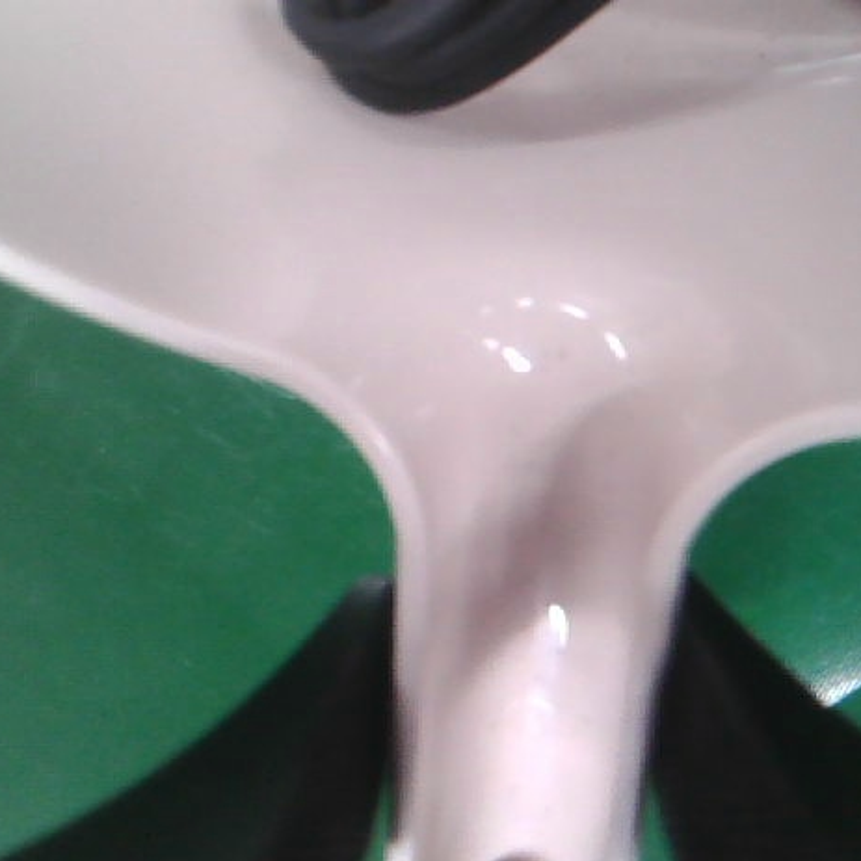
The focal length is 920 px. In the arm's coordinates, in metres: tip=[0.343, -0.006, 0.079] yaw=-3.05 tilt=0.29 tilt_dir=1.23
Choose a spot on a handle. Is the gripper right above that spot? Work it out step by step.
Handle: at (527, 688)
Spot straight below the gripper: (520, 634)
Gap right in the image ≈ 0.003 m
Gap up in the image ≈ 0.007 m (measured in the arm's xy plane; from this camera angle, the point appears below the landing spot)
Image right, in the arm's axes = (cos(yaw), sin(yaw)) = (cos(-3.05), sin(-3.05)) = (-0.996, -0.091)
Image up, in the arm's axes = (-sin(yaw), cos(yaw)) = (0.091, -0.996)
Move = gap right · image right + gap up · image up = 0.003 · (-0.996, -0.091) + 0.007 · (0.091, -0.996) = (-0.002, -0.007) m
Goal = tip + move = (0.343, -0.006) + (-0.002, -0.007) = (0.341, -0.013) m
Length of the move = √((-0.002)² + (-0.007)²) = 0.007 m
Lined up (within 0.02 m)? 0.007 < 0.02, so yes
